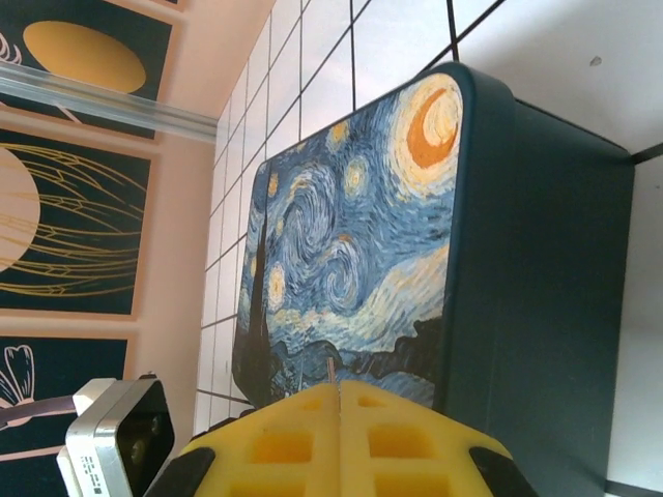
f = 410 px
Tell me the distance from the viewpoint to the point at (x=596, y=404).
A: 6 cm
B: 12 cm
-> B
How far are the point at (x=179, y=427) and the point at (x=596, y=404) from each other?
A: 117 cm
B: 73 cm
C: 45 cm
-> B
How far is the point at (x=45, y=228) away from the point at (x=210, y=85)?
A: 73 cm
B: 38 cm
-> B
